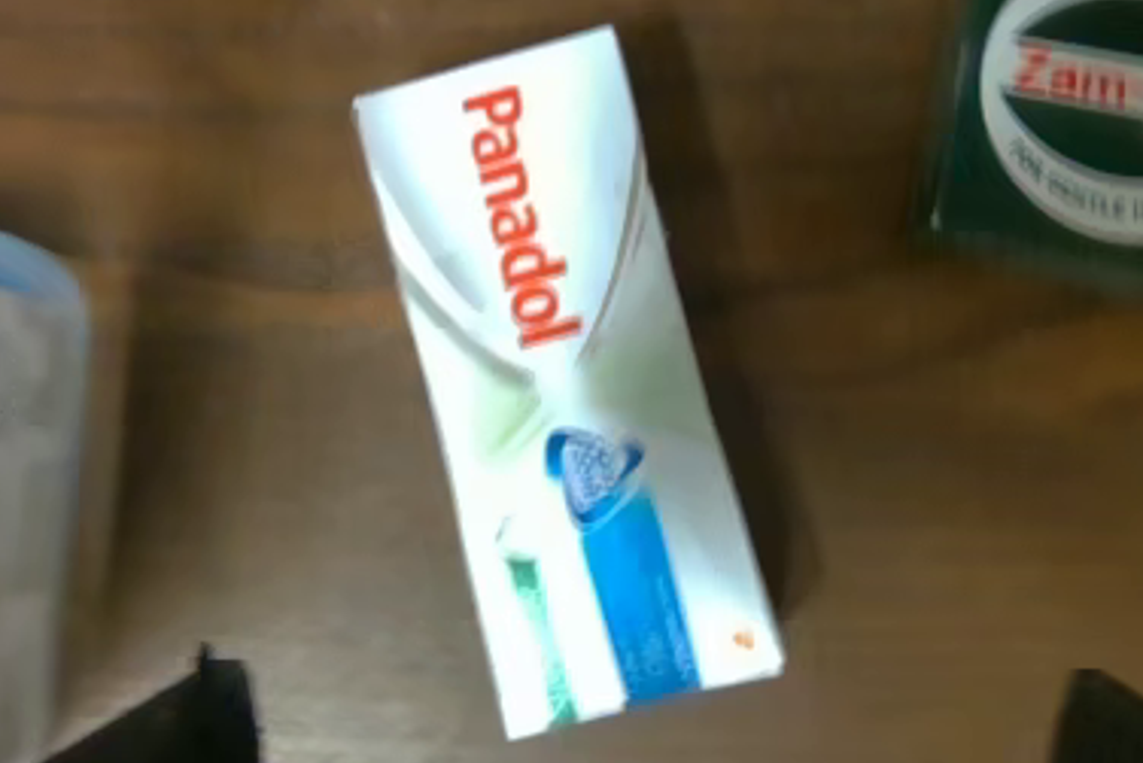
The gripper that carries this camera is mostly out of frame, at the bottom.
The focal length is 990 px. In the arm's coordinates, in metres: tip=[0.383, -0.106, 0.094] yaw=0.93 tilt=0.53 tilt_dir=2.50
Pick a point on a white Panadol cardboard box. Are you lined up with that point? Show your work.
White Panadol cardboard box: at (612, 566)
Where the gripper would land: (656, 629)
Error right in the image ≈ -0.008 m
Error up in the image ≈ 0.011 m
Image right, in the arm's axes = (cos(yaw), sin(yaw)) = (cos(0.93), sin(0.93)) = (0.598, 0.802)
Image up, in the arm's axes = (-sin(yaw), cos(yaw)) = (-0.802, 0.598)
Move = error right × image right + error up × image up = -0.008 × (0.598, 0.802) + 0.011 × (-0.802, 0.598) = (-0.014, 0.000) m
Target = tip + move = (0.383, -0.106) + (-0.014, 0.000) = (0.369, -0.106) m
Distance to move = √((-0.014)² + 0.000²) = 0.014 m
Lined up (within 0.02 m)? 0.014 < 0.02, so yes
